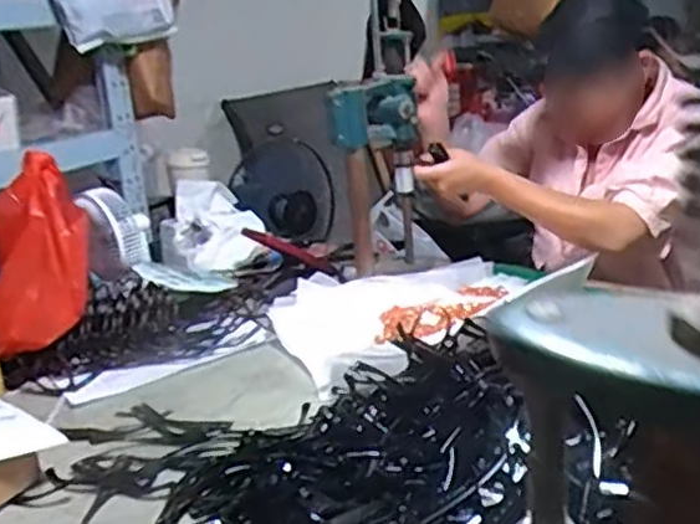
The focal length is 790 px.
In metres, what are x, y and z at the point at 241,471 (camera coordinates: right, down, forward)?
(-0.112, 0.218, 0.830)

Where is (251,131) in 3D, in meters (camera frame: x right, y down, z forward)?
(-0.298, -0.399, 2.429)

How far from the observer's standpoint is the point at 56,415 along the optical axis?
1.03 meters

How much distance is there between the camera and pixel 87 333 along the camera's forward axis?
1120 millimetres

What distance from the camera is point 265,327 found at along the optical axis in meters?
1.19

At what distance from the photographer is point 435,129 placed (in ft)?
4.74

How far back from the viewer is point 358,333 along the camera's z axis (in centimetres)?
120.8

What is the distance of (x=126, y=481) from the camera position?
0.86 metres

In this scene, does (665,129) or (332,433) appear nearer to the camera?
(332,433)

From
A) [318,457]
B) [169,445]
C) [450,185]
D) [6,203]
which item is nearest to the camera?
[318,457]

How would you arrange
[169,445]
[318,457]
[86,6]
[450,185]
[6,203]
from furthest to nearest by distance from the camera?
1. [86,6]
2. [450,185]
3. [6,203]
4. [169,445]
5. [318,457]

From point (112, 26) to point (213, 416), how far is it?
3.074ft

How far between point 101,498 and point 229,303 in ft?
1.60

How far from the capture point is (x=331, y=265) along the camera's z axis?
5.047ft

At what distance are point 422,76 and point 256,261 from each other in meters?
0.45

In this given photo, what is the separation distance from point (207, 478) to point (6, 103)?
80.7cm

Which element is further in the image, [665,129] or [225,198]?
[225,198]

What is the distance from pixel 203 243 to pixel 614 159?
75.4cm

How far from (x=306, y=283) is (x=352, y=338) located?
11.6 centimetres

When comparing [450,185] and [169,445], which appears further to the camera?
[450,185]

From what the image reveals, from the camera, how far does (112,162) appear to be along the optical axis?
150.5 cm

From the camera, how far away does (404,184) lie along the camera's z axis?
1.30 meters

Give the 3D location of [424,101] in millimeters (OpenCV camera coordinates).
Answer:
(131, -282, 1378)
